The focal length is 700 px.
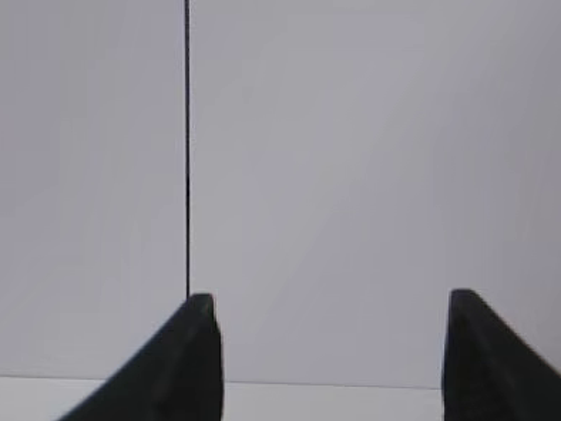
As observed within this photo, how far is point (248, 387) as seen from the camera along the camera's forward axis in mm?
683

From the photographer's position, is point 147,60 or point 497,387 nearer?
point 497,387

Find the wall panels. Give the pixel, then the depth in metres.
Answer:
(419,93), 0.568 metres

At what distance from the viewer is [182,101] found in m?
0.580

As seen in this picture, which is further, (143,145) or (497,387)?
(143,145)

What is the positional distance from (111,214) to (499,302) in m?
0.363

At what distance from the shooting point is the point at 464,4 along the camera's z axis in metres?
0.536

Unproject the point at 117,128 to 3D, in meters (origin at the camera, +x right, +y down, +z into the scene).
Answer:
(-0.135, -0.068, 0.594)

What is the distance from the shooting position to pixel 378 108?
1.884 ft

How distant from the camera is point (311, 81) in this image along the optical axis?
0.568m

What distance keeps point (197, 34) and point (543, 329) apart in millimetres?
418

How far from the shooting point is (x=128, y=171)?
609 mm

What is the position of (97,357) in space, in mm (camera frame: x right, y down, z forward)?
(-174, 141, 692)

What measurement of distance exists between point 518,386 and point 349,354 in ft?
1.980

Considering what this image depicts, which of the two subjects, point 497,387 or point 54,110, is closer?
point 497,387

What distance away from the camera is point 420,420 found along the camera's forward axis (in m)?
0.642

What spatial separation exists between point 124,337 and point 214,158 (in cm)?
20.5

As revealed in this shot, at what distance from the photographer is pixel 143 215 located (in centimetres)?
62.7
